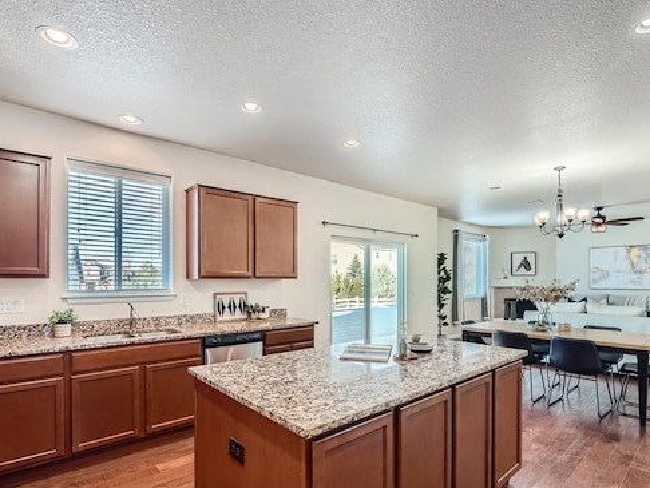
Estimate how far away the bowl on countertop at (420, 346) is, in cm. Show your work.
Opposite edges: (408, 348), (433, 346)
Real size ≈ 15.7 cm
Size in the image = √((433 − 408)² + (348 − 346)²) = 25 px
Focal length ≈ 390 px
Distance = focal length × real size ÷ size in the image = 390 × 15.7 ÷ 25 = 244.9 cm
